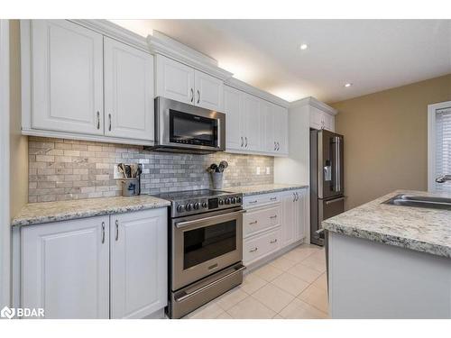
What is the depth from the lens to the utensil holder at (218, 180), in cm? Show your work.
Edges: (217, 172), (217, 189)
Real size parallel to the image plane: about 22.4 cm
Size in the image = 189 - 172 = 17 px
Focal length: about 190 px
Depth = focal length * real size / size in the image = 190 * 22.4 / 17 = 250.4 cm
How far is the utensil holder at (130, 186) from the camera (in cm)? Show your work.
Edges: (120, 186), (140, 186)
Real size parallel to the image plane: about 17.6 cm
Size in the image = 140 - 120 = 20 px
Depth = focal length * real size / size in the image = 190 * 17.6 / 20 = 167.2 cm
